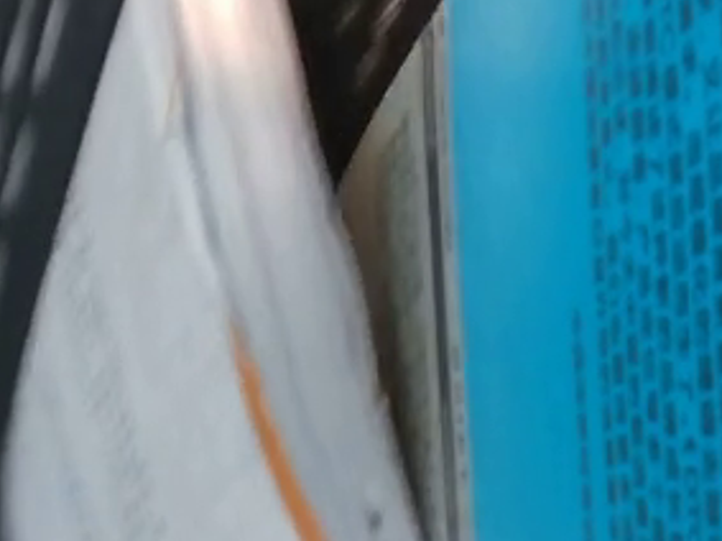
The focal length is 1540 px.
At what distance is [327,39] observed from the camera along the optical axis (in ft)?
1.124

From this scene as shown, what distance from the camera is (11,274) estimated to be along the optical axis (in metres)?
0.325

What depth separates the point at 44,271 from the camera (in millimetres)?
310

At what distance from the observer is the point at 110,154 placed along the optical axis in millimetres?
266

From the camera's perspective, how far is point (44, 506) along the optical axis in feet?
1.045

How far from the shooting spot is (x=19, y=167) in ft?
1.034

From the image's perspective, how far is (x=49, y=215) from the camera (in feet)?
1.007

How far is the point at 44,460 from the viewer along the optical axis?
0.315m
